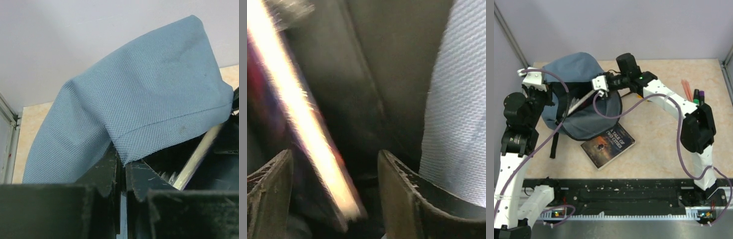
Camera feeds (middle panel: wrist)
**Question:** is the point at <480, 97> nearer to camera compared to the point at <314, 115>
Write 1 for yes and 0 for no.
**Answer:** 1

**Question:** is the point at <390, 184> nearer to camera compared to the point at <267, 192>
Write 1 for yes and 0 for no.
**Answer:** 0

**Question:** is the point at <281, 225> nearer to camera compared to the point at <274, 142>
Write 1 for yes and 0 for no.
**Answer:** 1

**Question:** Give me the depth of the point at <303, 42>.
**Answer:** 14.5 cm

